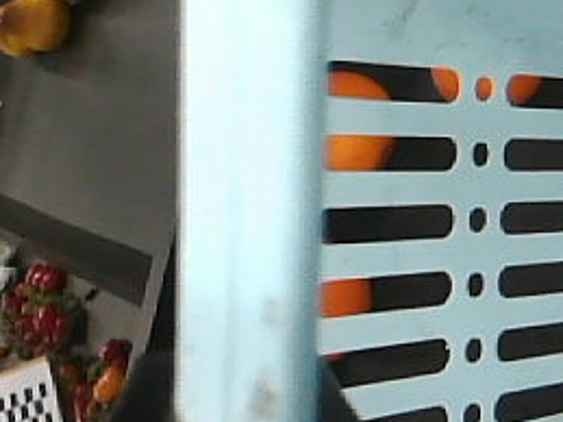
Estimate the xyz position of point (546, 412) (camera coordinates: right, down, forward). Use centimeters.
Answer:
(7.3, 5.5, 30.7)

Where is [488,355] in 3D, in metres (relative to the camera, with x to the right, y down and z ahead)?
(0.055, 0.038, 0.293)

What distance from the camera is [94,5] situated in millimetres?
1256

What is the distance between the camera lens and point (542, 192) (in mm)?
301

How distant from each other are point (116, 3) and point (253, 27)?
1.173 meters

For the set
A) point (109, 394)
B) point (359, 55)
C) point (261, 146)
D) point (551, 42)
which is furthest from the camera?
point (109, 394)

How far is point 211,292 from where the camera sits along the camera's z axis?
8.5cm

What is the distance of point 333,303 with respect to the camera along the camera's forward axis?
0.925ft

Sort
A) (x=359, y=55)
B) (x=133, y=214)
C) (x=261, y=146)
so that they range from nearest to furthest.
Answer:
(x=261, y=146) → (x=359, y=55) → (x=133, y=214)

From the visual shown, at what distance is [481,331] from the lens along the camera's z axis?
292 millimetres

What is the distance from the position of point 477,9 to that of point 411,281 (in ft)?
0.235

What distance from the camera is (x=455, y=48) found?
0.904 feet

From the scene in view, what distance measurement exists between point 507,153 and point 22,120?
44.96 inches

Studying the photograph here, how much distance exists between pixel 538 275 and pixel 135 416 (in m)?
0.221

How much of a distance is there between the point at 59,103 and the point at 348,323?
1081 millimetres

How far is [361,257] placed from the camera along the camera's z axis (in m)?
0.270

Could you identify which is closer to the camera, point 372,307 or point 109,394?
point 372,307

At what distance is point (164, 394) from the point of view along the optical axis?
0.335 ft

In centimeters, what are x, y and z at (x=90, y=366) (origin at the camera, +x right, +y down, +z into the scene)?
(-20.3, 16.5, 115.0)

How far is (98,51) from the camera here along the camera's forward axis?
1.232 metres

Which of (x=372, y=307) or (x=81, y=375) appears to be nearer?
(x=372, y=307)

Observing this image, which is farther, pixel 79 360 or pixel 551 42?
pixel 79 360

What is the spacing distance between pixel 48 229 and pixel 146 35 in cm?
26.0
